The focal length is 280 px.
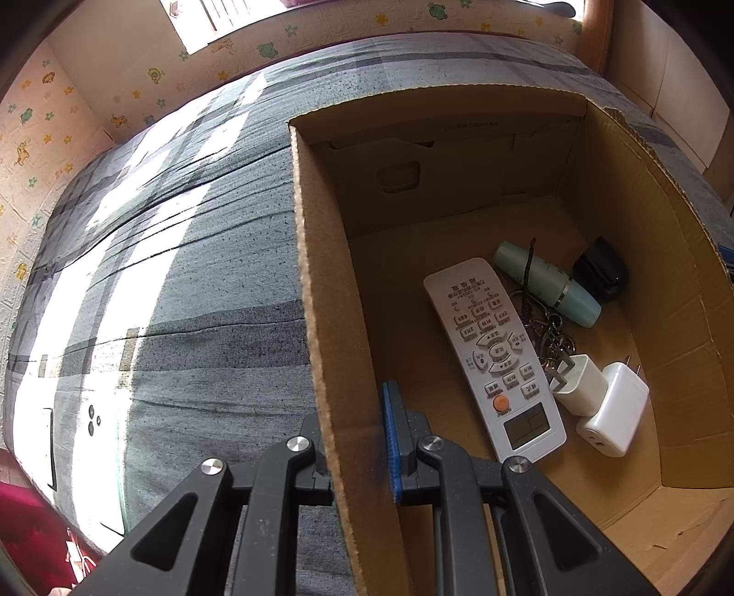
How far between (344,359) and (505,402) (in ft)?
0.350

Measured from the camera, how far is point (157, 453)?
0.602 ft

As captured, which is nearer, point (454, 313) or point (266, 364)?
point (454, 313)

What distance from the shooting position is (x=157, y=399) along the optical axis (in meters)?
0.207

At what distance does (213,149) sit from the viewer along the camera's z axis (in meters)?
0.393

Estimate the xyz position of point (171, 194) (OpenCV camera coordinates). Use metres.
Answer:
(-0.319, -0.206, 0.361)

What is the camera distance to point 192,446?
0.596 feet

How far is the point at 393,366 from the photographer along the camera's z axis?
179 millimetres

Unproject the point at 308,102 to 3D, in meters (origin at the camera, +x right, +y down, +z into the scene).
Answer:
(-0.094, -0.369, 0.377)

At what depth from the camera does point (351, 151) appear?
0.156 metres

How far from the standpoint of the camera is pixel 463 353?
0.153 meters

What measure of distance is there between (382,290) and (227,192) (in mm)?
263

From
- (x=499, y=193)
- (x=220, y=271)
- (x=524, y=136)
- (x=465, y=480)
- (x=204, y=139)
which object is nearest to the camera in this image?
(x=465, y=480)

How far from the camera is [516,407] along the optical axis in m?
0.139

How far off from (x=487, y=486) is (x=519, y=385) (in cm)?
9.6

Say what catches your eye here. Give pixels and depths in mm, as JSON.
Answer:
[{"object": "white remote control", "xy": [495, 361], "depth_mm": 149}, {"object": "pale green tube", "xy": [547, 284], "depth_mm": 156}, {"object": "cardboard box", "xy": [321, 293], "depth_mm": 89}]

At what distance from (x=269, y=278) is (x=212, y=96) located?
2.473ft

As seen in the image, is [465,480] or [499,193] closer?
[465,480]
